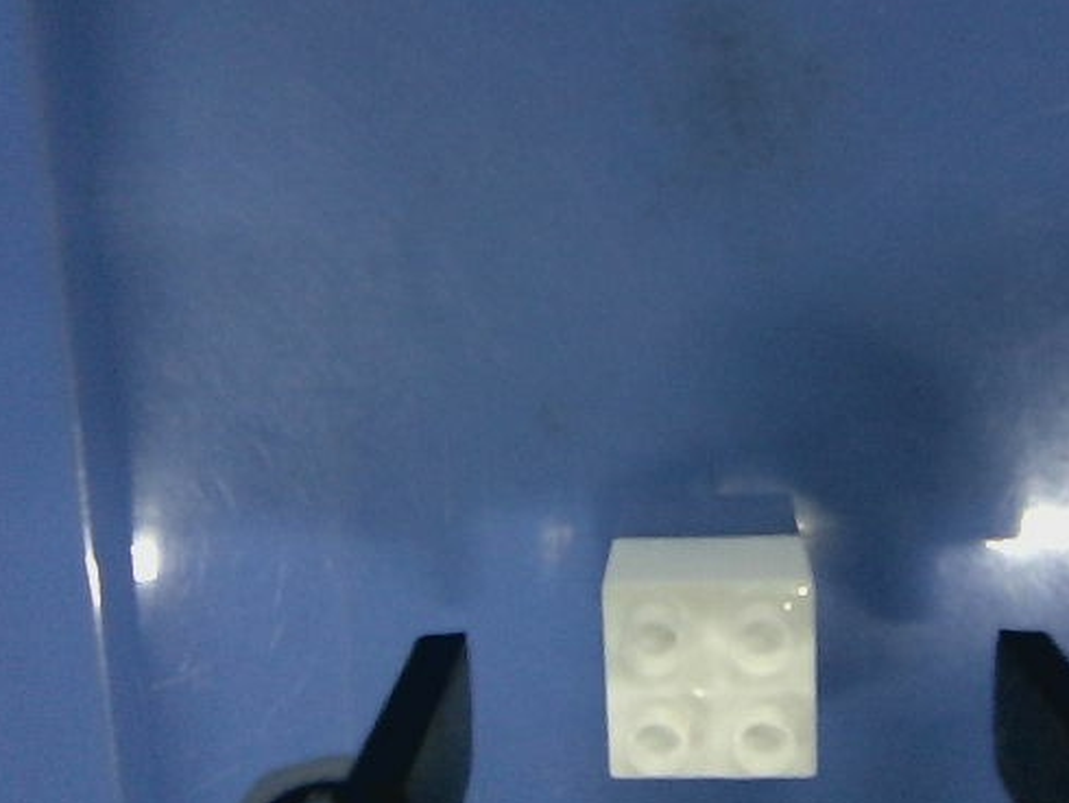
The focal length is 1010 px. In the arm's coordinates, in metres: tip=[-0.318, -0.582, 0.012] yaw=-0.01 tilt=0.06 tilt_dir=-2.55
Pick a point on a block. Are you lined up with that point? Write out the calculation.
Block: pixel (705, 614)
Where the gripper would land: (738, 658)
Gap right in the image ≈ -0.005 m
Gap up in the image ≈ 0.008 m
Image right, in the arm's axes = (cos(yaw), sin(yaw)) = (cos(-0.01), sin(-0.01)) = (1.000, -0.010)
Image up, in the arm's axes = (-sin(yaw), cos(yaw)) = (0.010, 1.000)
Move = gap right · image right + gap up · image up = -0.005 · (1.000, -0.010) + 0.008 · (0.010, 1.000) = (-0.005, 0.008) m
New position = tip + move = (-0.318, -0.582) + (-0.005, 0.008) = (-0.323, -0.574) m
Length of the move = √((-0.005)² + 0.008²) = 0.009 m
Lined up (within 0.02 m)? 0.009 < 0.02, so yes
